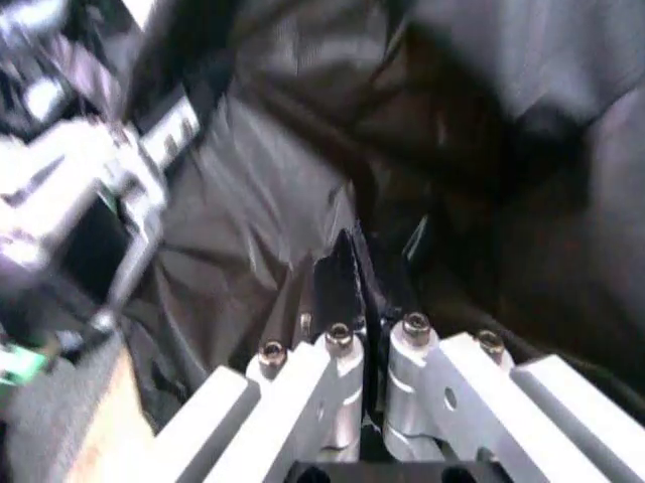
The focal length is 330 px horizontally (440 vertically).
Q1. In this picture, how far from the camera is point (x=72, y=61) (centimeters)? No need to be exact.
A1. Approx. 66 cm

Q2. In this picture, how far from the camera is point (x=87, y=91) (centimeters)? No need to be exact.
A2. Approx. 66 cm

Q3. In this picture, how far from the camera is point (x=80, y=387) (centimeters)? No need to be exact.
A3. Approx. 68 cm

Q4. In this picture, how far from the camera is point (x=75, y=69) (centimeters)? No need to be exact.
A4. Approx. 66 cm

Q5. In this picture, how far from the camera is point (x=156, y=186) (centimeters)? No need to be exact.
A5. Approx. 15 cm

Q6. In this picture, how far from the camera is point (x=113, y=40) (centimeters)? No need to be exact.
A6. Approx. 69 cm

